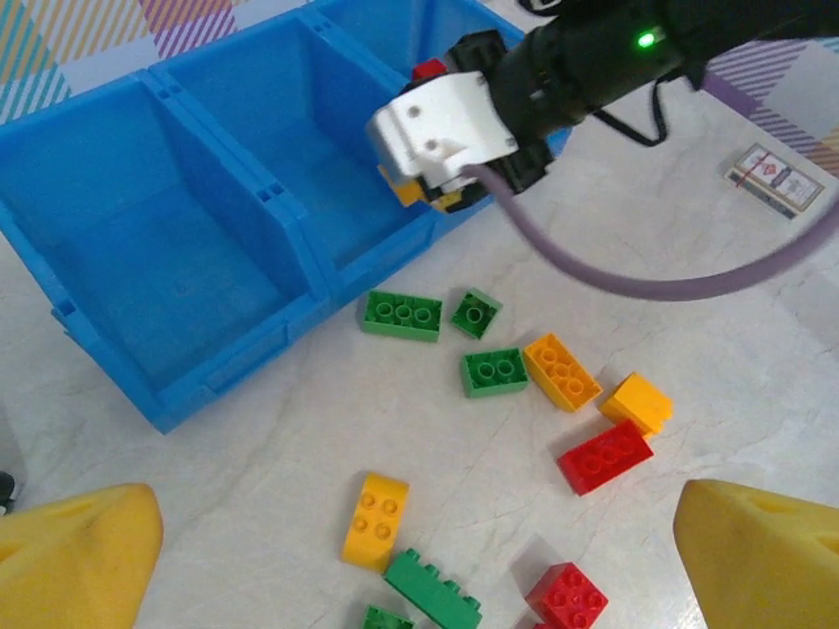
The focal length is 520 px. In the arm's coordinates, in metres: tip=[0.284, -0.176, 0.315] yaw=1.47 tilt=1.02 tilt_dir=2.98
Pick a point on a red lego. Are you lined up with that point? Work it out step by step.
Red lego: pixel (604, 457)
Where the gripper would land, going straight down: (373, 603)
Gap right in the picture ≈ 0.170 m
Gap up in the picture ≈ 0.095 m
Picture right, in the arm's axes = (cos(yaw), sin(yaw)) = (cos(1.47), sin(1.47)) = (0.101, 0.995)
Picture up, in the arm's axes = (-sin(yaw), cos(yaw)) = (-0.995, 0.101)
Move = gap right × picture right + gap up × picture up = 0.170 × (0.101, 0.995) + 0.095 × (-0.995, 0.101) = (-0.077, 0.179) m
New position = tip + move = (0.284, -0.176) + (-0.077, 0.179) = (0.207, 0.003) m
Length of the move = √((-0.077)² + 0.179²) = 0.195 m
Lined up (within 0.02 m)? 0.195 ≥ 0.02, so no
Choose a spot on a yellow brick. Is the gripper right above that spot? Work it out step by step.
Yellow brick: pixel (374, 527)
Where the gripper would land, going straight down: (373, 603)
Gap right in the picture ≈ -0.001 m
Gap up in the picture ≈ 0.044 m
Picture right, in the arm's axes = (cos(yaw), sin(yaw)) = (cos(1.47), sin(1.47)) = (0.101, 0.995)
Picture up, in the arm's axes = (-sin(yaw), cos(yaw)) = (-0.995, 0.101)
Move = gap right × picture right + gap up × picture up = -0.001 × (0.101, 0.995) + 0.044 × (-0.995, 0.101) = (-0.044, 0.003) m
New position = tip + move = (0.284, -0.176) + (-0.044, 0.003) = (0.240, -0.173) m
Length of the move = √((-0.044)² + 0.003²) = 0.044 m
Lined up (within 0.02 m)? 0.044 ≥ 0.02, so no
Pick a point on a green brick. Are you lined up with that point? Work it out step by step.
Green brick: pixel (391, 315)
Where the gripper would land, going straight down: (373, 603)
Gap right in the picture ≈ 0.007 m
Gap up in the picture ≈ 0.210 m
Picture right, in the arm's axes = (cos(yaw), sin(yaw)) = (cos(1.47), sin(1.47)) = (0.101, 0.995)
Picture up, in the arm's axes = (-sin(yaw), cos(yaw)) = (-0.995, 0.101)
Move = gap right × picture right + gap up × picture up = 0.007 × (0.101, 0.995) + 0.210 × (-0.995, 0.101) = (-0.208, 0.028) m
New position = tip + move = (0.284, -0.176) + (-0.208, 0.028) = (0.076, -0.148) m
Length of the move = √((-0.208)² + 0.028²) = 0.210 m
Lined up (within 0.02 m)? 0.210 ≥ 0.02, so no
